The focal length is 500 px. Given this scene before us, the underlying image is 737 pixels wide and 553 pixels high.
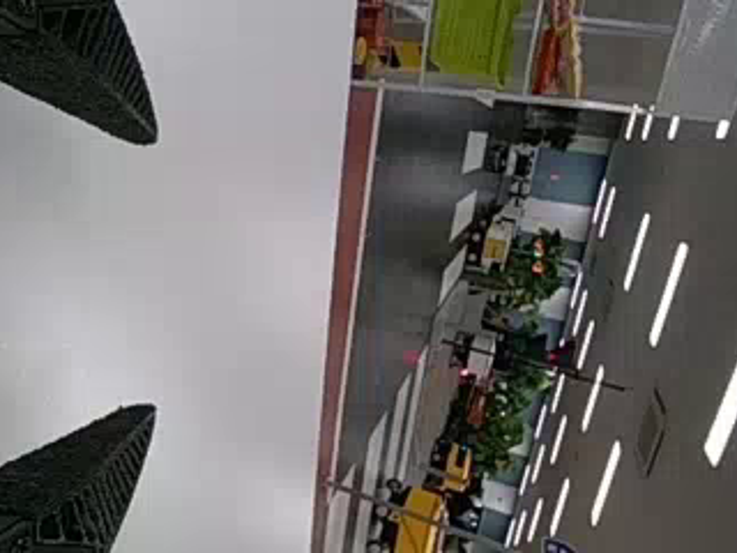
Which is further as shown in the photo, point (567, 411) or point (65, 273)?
point (567, 411)

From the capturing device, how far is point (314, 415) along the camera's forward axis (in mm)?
641

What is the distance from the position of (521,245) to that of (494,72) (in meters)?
6.863

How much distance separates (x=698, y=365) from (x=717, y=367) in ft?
1.303

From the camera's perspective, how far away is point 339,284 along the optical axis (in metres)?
3.137

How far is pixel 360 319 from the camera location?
3618 millimetres

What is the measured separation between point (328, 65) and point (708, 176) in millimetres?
6257

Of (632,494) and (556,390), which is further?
(556,390)

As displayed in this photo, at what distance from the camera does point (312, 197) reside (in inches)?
19.52

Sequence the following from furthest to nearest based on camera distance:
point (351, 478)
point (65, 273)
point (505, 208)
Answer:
point (505, 208) > point (351, 478) > point (65, 273)

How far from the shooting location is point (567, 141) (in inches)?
332.46

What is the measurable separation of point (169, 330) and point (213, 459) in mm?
150

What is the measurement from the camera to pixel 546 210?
8.000m

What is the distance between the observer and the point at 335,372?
11.129 ft

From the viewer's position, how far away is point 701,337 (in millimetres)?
4634

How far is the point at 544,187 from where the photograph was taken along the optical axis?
314.79 inches

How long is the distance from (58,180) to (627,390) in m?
7.373

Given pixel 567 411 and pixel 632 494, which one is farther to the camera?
pixel 567 411

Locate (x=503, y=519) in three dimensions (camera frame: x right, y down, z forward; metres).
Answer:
(2.188, 3.958, 8.137)

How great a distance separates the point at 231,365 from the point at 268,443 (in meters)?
0.147

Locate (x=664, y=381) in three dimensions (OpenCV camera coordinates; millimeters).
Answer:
(3117, 1106, 5294)

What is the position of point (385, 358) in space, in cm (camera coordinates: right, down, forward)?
(15.4, 74.6, 456.6)

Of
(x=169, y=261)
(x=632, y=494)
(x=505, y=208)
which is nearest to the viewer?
(x=169, y=261)
